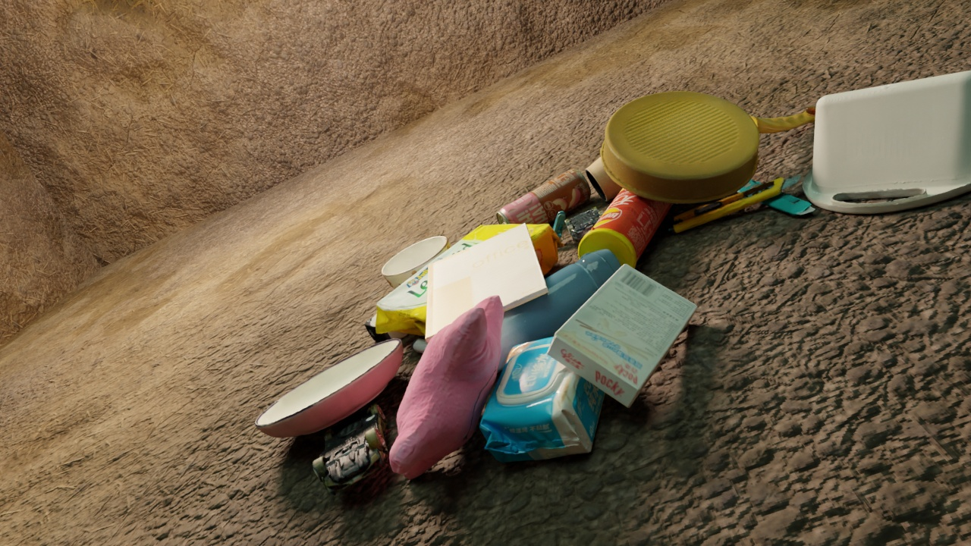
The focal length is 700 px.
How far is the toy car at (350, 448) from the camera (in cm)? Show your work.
Edges: (312, 468), (386, 425)
Real span ~ 8.9 cm
Span in pixels = sqrt((386 - 312)**2 + (468 - 425)**2) = 86 px
Depth = focal length * real span / span in pixels = 700 * 8.9 / 86 = 72.4 cm
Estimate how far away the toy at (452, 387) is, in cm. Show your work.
Edges: (485, 299), (413, 478)
Real span ~ 18.3 cm
Span in pixels = sqrt((485 - 413)**2 + (478 - 299)**2) = 193 px
Depth = focal length * real span / span in pixels = 700 * 18.3 / 193 = 66.4 cm
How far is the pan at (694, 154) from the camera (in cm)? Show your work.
Edges: (635, 99), (812, 122)
Real span ~ 23.8 cm
Span in pixels = sqrt((812 - 635)**2 + (122 - 99)**2) = 178 px
Depth = focal length * real span / span in pixels = 700 * 23.8 / 178 = 93.6 cm
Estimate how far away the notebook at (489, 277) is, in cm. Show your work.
Edges: (426, 311), (540, 265)
Real span ~ 14.8 cm
Span in pixels = sqrt((540 - 426)**2 + (311 - 265)**2) = 123 px
Depth = focal length * real span / span in pixels = 700 * 14.8 / 123 = 84.2 cm
